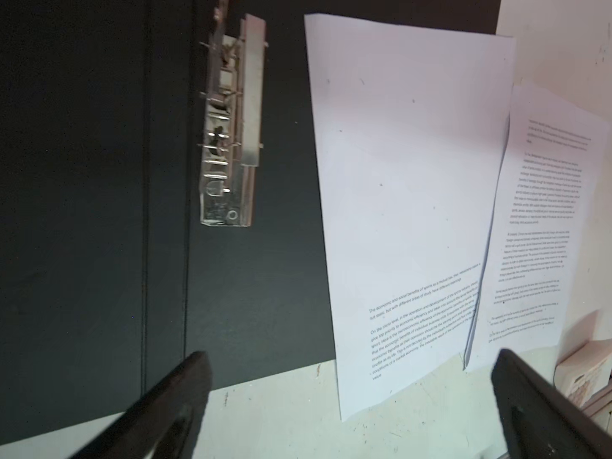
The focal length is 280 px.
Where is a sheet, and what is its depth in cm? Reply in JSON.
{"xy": [410, 90], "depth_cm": 22.1}
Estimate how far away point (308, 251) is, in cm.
20.4
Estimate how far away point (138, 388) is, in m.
0.167
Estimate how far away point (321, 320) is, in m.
0.219
